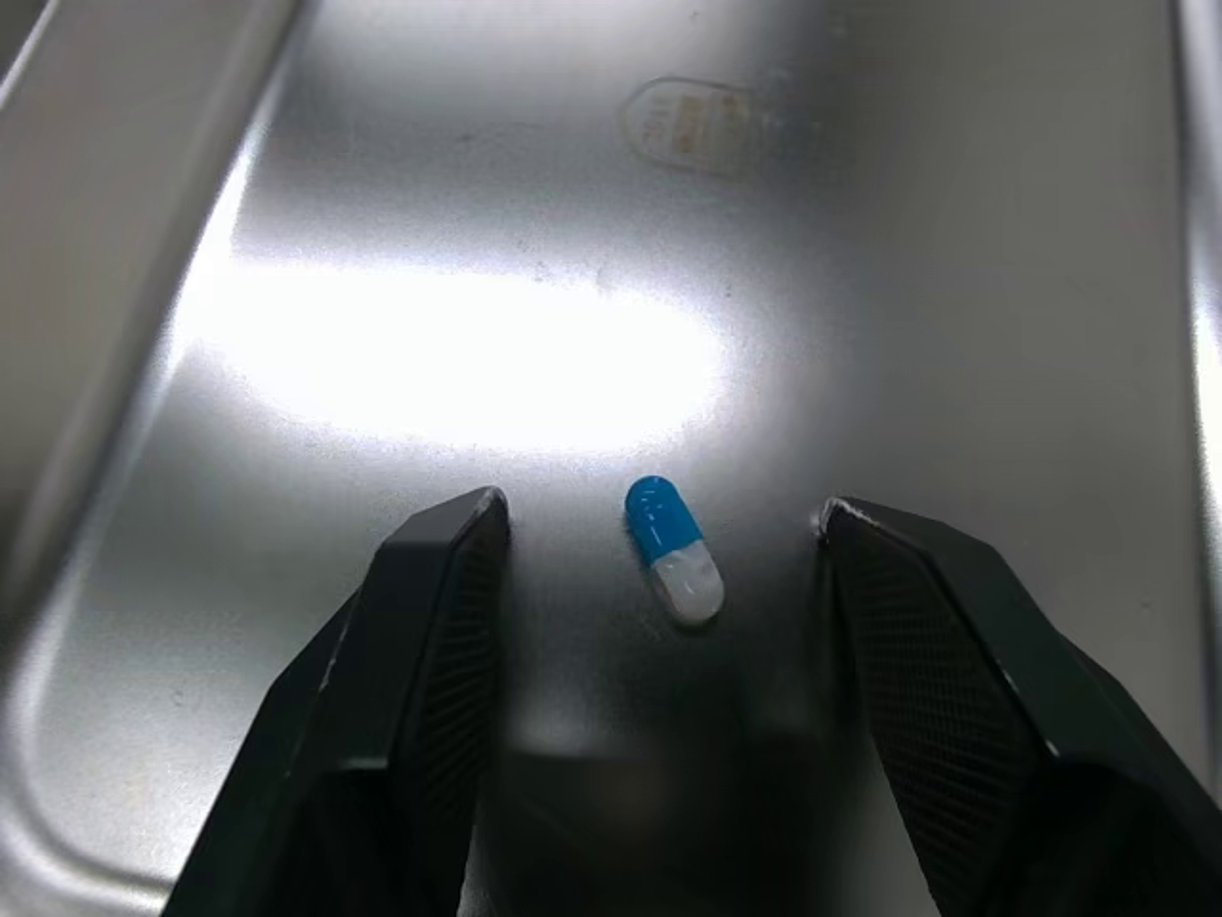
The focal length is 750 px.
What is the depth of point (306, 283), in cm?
11.6
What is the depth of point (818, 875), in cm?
9.3
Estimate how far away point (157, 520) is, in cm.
10.4
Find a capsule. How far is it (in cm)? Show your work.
Location: (663, 530)
Edges: (642, 480), (705, 621)
Size in pixels = √((705 − 642)² + (621 − 480)²) = 154 px
Actual size ≈ 2.1 cm
Distance from the camera = focal length × actual size / size in pixels = 750 × 2.1 / 154 = 10.2 cm
